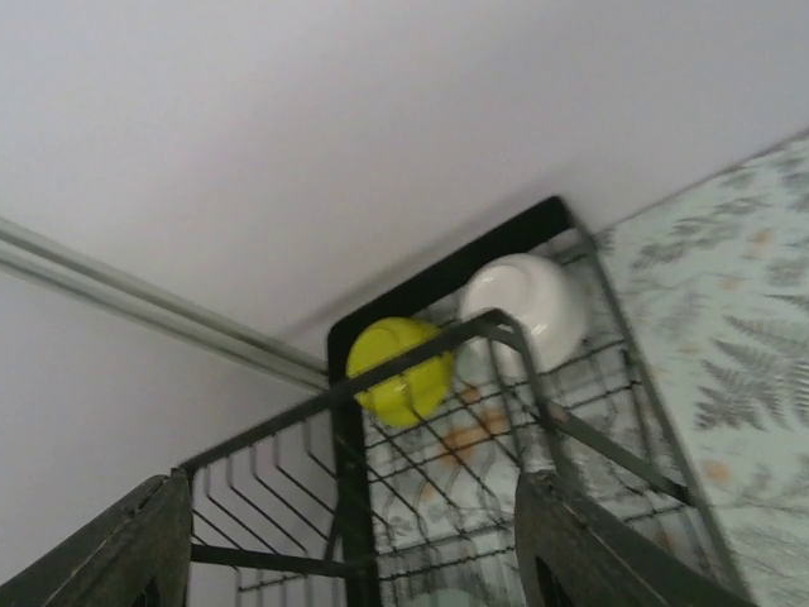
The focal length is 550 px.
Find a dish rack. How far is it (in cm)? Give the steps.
Position in the image: (355, 511)
Endpoints: (234, 581), (659, 396)
Apparent size = √((659 − 234)² + (581 − 396)²) = 464 px
Physical size ≈ 39.1 cm
Distance from the camera = focal length × physical size / apparent size = 550 × 39.1 / 464 = 46.3 cm
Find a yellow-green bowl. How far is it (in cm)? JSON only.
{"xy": [403, 398], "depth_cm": 51.7}
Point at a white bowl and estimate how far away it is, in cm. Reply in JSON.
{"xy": [522, 285], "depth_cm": 45.6}
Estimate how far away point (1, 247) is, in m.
0.443
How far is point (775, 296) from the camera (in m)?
0.390
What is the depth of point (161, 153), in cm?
40.1
